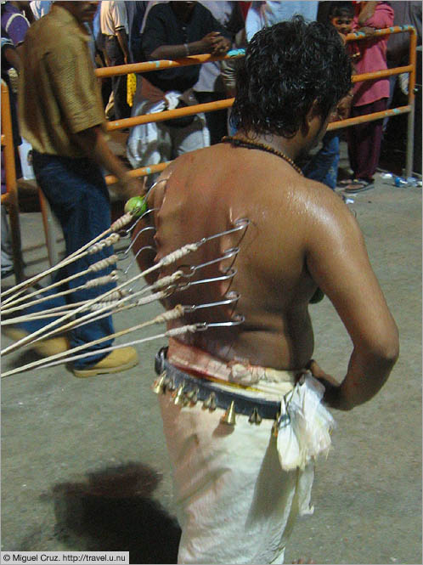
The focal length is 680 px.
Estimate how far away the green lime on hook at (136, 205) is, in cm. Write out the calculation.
Opposite edges: (124, 206), (146, 206)
Actual size ~ 5.9 cm
Size in pixels = 146 - 124 = 22 px
Depth = focal length * actual size / size in pixels = 680 * 5.9 / 22 = 182.4 cm
